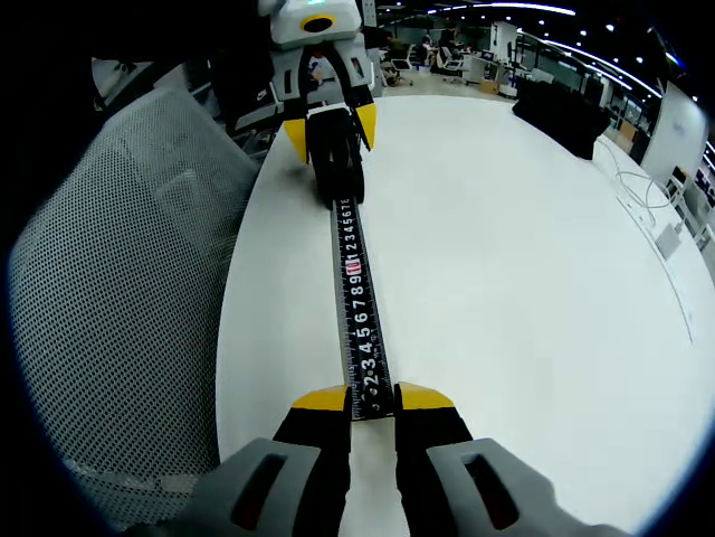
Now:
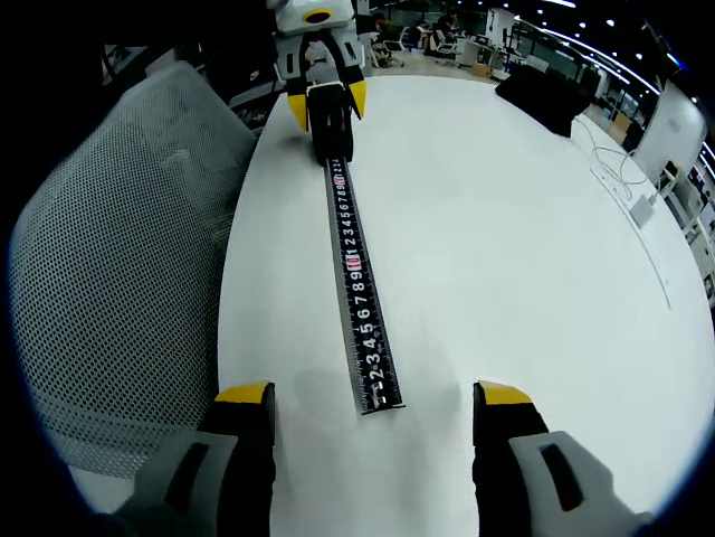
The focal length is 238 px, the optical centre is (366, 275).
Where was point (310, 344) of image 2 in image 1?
hidden
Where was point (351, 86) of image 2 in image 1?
[358, 110]
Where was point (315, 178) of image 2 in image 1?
[320, 215]
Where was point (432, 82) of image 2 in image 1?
[446, 102]
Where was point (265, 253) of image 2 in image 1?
[262, 307]
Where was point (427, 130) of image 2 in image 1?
[444, 157]
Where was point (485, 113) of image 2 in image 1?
[503, 136]
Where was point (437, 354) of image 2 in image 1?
hidden
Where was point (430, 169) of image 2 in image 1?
[450, 206]
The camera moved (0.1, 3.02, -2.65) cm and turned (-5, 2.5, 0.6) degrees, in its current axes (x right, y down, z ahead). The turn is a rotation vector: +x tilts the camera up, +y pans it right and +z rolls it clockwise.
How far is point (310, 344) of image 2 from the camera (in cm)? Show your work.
Same point in image 1: hidden, so can't triangulate
Depth ≈ 15.6 cm
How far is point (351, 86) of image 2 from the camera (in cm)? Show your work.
Same point in image 1: (358, 110)
Lens distortion: too large to triangulate
Depth ≈ 20.6 cm
